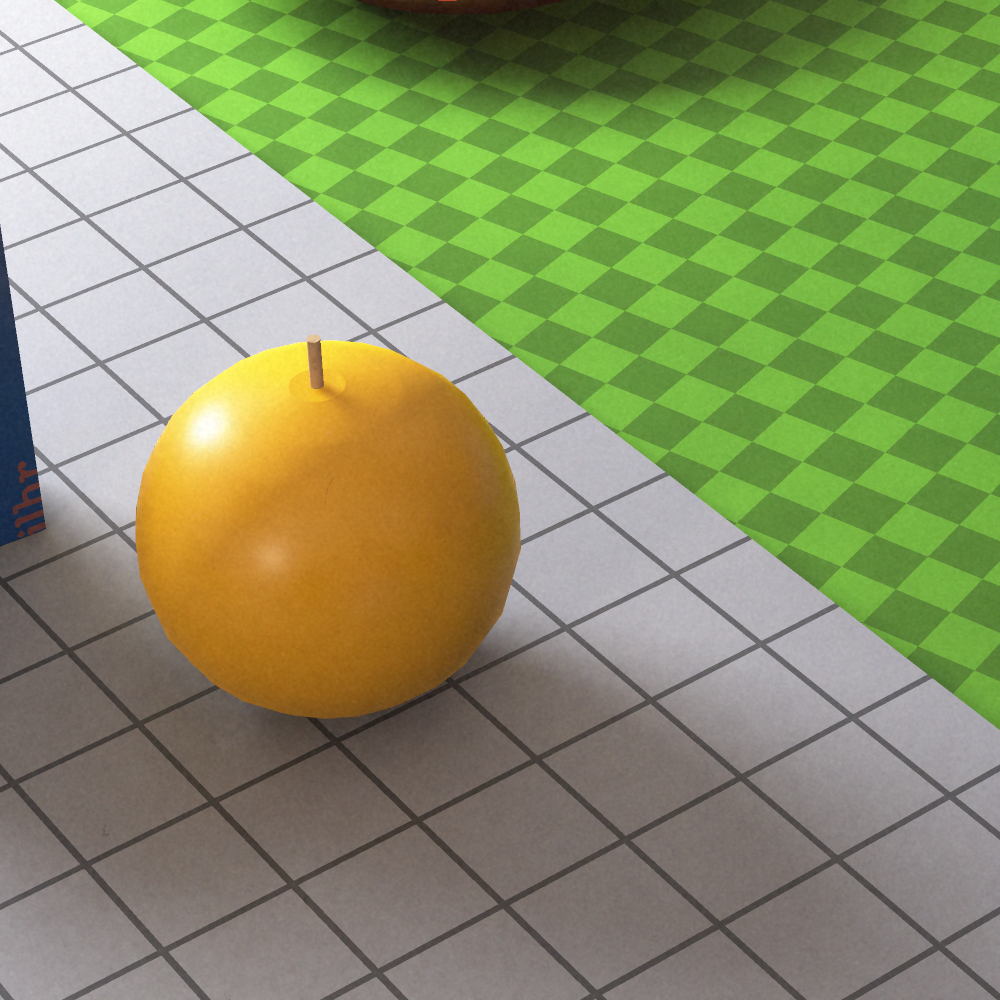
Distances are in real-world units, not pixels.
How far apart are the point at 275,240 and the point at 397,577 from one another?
189 millimetres

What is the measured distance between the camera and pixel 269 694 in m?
0.567

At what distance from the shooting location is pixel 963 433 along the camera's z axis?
0.662 m

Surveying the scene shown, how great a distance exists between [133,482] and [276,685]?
0.102 meters

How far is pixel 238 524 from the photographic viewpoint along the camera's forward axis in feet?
1.812

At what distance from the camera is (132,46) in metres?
0.803

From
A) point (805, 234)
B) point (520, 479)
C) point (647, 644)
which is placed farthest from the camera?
point (805, 234)

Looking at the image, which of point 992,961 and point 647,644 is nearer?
point 992,961

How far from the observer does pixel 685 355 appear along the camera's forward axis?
2.256 ft

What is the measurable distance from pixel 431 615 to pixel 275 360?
5.6 cm

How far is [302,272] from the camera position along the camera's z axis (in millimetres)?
713

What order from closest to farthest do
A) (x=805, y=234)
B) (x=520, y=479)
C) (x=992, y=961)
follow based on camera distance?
1. (x=992, y=961)
2. (x=520, y=479)
3. (x=805, y=234)

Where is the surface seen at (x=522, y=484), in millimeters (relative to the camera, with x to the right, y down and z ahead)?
(5, -3, 648)

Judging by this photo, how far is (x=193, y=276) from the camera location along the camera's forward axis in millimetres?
713

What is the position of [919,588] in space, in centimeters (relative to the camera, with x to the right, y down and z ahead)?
(8.3, 1.8, 62.2)

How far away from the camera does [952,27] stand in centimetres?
79.8

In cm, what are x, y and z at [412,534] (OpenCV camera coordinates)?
(-1.5, 0.6, 55.3)

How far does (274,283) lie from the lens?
710 mm

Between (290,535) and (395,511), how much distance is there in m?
0.019

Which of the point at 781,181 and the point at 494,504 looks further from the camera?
the point at 781,181

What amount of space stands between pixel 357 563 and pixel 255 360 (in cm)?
5.0

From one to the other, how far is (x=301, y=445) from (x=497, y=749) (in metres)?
0.072
